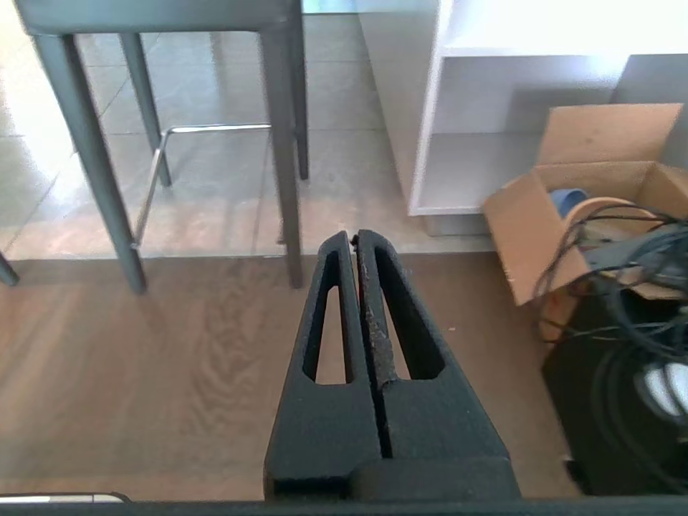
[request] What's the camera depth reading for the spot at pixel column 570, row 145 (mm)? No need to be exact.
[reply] 939
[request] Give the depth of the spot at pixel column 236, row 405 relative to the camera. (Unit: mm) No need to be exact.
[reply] 815
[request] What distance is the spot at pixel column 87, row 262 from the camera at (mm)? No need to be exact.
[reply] 1058
